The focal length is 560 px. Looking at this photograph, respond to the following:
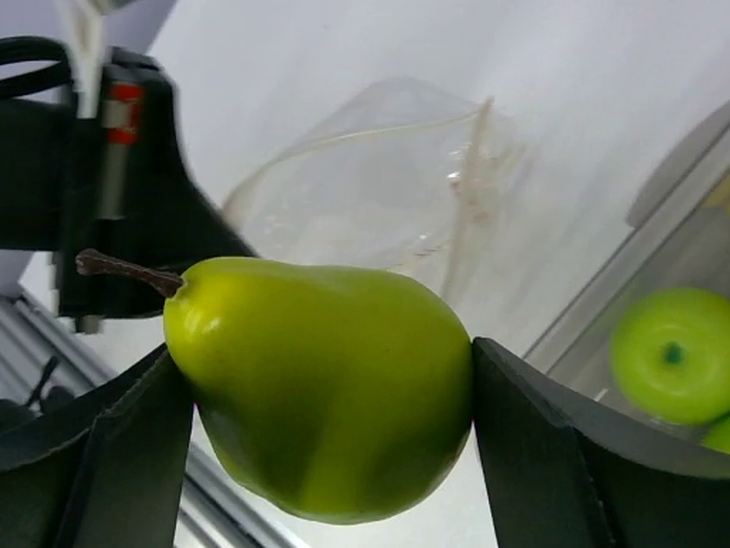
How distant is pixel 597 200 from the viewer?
42.3 cm

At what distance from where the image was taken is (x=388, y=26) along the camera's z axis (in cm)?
54.6

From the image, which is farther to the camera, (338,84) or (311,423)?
(338,84)

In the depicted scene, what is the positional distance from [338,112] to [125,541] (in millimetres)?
495

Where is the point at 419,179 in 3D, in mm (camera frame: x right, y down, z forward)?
(47, -82, 488)

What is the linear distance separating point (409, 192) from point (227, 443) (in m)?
0.393

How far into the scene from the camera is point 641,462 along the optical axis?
0.224 ft

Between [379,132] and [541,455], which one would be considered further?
[379,132]

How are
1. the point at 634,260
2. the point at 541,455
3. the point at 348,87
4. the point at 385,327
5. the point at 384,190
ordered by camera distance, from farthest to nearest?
the point at 348,87, the point at 384,190, the point at 634,260, the point at 385,327, the point at 541,455

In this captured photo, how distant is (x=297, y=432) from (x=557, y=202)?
0.372m

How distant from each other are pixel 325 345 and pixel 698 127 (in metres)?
0.304

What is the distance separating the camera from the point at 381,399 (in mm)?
113

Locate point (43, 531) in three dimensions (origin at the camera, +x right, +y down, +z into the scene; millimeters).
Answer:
(-40, 32, 66)

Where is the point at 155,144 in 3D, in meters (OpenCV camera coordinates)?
(-0.077, -0.048, 0.201)

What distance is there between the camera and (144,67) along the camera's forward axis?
0.670ft

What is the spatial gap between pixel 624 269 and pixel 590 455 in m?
0.270

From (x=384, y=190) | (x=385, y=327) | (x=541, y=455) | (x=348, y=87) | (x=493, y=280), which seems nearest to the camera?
(x=541, y=455)

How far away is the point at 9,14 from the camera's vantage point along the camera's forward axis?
1.940 feet

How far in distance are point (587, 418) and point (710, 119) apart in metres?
0.298

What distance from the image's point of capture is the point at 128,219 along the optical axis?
0.199 meters

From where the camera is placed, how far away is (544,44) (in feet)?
1.555

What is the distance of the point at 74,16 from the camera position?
0.158m

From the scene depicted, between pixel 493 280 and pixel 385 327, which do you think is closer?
pixel 385 327
